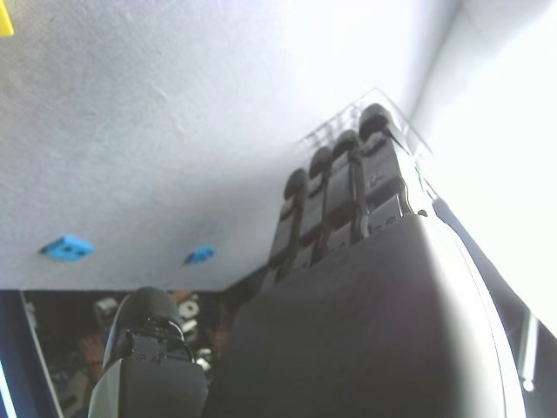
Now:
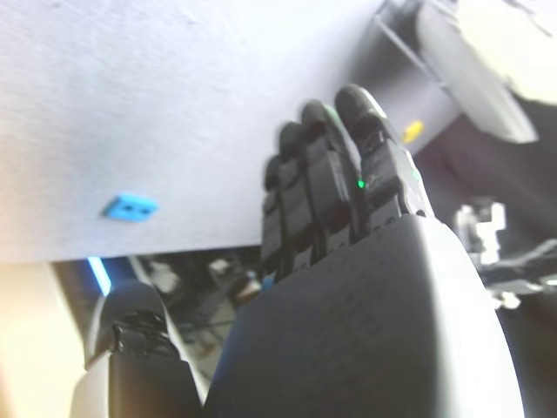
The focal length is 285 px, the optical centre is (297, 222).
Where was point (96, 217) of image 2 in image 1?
[34, 254]
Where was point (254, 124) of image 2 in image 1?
[200, 196]
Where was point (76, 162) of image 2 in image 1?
[42, 209]
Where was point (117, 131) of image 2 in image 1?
[90, 191]
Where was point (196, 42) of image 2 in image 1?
[177, 145]
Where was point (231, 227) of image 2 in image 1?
[149, 272]
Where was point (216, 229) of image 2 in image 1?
[134, 273]
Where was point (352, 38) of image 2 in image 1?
[285, 154]
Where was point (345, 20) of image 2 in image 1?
[282, 144]
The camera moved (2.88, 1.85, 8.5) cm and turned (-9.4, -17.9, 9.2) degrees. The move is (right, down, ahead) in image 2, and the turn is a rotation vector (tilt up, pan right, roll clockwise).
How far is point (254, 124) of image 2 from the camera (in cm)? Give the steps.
Match in image 1: (200, 196)
Lens distortion: small
Without the rotation = (200, 196) rotated by (9.4, 17.9, -9.2) degrees = (285, 159)
Disparity in y = 159 - 124 = 35 px
Pixels from centre = 159 - 222 = -63 px
Depth = (focal length * move down - pixels from centre * move ahead) / disparity = (285 * 1.85 - (-63) * 8.5) / 35 = (527.25 - (-535.5)) / 35 = 1062.75 / 35 = 30.4 cm
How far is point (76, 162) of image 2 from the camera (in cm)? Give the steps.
Match in image 1: (42, 209)
Lens distortion: small
Without the rotation = (42, 209) rotated by (9.4, 17.9, -9.2) degrees = (167, 196)
Disparity in x = 167 - 76 = 91 px
Pixels from centre = 167 - 297 = -130 px
Depth = (focal length * move right - pixels from centre * move ahead) / disparity = (285 * 2.88 - (-130) * 8.5) / 91 = (820.8 - (-1105)) / 91 = 1925.8 / 91 = 21.2 cm
